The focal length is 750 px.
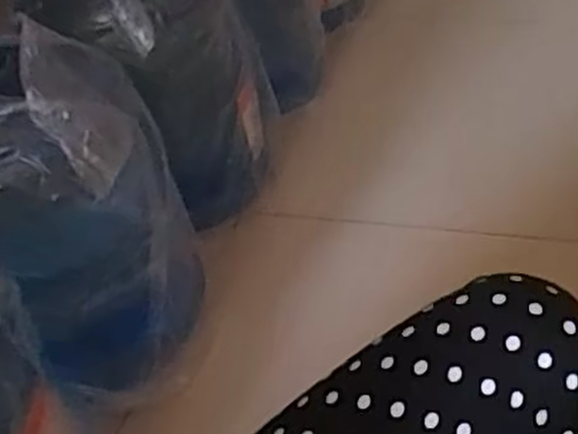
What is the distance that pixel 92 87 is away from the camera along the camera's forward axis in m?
0.83

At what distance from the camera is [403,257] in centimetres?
109.4

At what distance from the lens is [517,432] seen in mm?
391

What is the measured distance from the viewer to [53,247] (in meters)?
0.85

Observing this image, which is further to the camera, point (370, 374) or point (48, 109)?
point (48, 109)

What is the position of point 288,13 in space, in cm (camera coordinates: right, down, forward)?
(0.1, -33.5, 124.1)

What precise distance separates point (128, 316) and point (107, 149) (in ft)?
0.72

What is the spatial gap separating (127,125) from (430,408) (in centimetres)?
54.0

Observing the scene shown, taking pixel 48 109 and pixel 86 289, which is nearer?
pixel 48 109

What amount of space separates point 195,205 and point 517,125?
65.3 cm

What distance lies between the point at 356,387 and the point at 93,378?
0.60 m

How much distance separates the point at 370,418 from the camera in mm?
409

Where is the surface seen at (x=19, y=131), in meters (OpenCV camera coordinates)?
(-0.247, -0.083, 0.773)

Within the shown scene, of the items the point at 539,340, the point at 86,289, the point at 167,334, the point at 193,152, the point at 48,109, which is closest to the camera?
the point at 539,340

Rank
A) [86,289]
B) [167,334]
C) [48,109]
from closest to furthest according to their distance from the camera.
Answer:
[48,109] < [86,289] < [167,334]

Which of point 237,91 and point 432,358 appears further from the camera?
point 237,91

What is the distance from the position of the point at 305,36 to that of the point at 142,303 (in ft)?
1.95

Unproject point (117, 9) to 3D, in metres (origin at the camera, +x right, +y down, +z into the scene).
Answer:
(-0.202, -0.253, 0.956)

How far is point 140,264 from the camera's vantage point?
877 mm

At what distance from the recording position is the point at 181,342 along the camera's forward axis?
101.7 centimetres

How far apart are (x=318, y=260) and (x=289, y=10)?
1.380 feet

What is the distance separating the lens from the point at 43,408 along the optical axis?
78.3cm

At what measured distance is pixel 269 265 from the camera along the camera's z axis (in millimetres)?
1140
